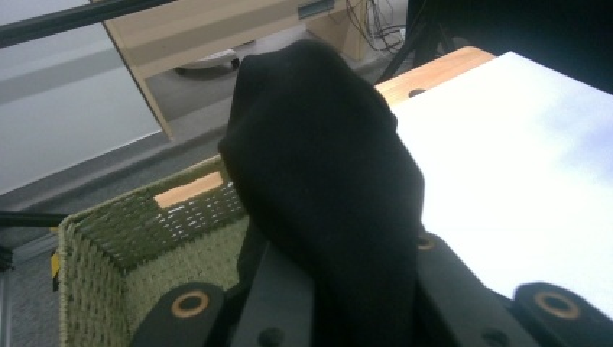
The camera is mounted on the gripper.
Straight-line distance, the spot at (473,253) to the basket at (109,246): 448 millimeters.
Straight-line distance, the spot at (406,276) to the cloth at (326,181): 26 millimeters.
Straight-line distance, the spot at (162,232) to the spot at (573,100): 733 millimeters.
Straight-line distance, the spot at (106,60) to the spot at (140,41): 149 millimeters.
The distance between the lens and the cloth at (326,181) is 69 millimeters.
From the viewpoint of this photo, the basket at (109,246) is 372 millimeters away.
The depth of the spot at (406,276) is 65 millimeters.
